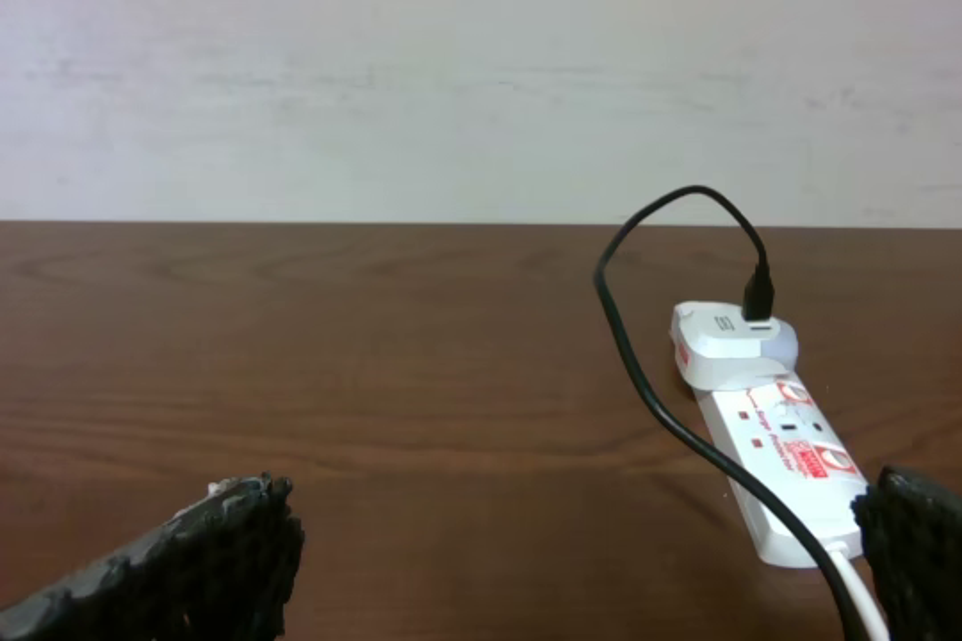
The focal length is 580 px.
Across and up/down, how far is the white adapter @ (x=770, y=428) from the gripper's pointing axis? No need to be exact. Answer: Right 0.11 m, down 0.11 m.
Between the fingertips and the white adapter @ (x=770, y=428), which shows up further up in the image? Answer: The white adapter @ (x=770, y=428).
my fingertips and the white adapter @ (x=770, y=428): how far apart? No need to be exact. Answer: 0.25 m.
